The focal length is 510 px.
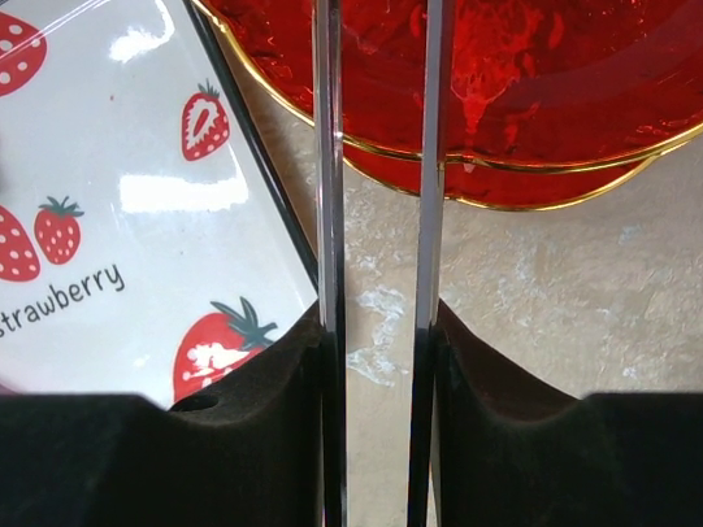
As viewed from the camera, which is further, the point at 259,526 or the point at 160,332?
the point at 160,332

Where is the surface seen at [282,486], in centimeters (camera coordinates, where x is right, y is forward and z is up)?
(-0.9, 6.5, -2.8)

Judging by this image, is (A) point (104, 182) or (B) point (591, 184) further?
(A) point (104, 182)

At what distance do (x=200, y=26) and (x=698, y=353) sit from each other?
0.309m

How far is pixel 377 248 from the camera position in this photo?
282 millimetres

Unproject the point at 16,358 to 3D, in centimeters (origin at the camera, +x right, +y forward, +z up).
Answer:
(-22.2, 35.1, -6.3)

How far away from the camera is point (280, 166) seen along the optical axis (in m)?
0.283

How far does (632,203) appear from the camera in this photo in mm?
247

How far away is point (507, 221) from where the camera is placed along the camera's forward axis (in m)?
0.263

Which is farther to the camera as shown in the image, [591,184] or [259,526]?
[591,184]

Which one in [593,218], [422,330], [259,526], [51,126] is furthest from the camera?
[51,126]

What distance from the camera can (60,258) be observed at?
12.87 inches

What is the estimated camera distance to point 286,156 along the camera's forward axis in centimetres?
28.1

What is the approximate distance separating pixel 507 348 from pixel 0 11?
0.337m

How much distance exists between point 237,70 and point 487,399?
247 millimetres

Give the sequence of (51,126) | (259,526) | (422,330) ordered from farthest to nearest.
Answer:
(51,126), (422,330), (259,526)

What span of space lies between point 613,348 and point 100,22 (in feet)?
1.088

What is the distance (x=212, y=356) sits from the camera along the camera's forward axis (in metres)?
0.317

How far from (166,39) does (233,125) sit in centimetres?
5.8

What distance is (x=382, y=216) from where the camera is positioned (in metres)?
0.278

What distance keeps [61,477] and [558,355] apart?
10.83 inches

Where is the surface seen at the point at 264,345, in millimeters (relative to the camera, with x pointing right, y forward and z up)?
(-51, 307, -49)

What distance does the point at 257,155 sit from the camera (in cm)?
26.8
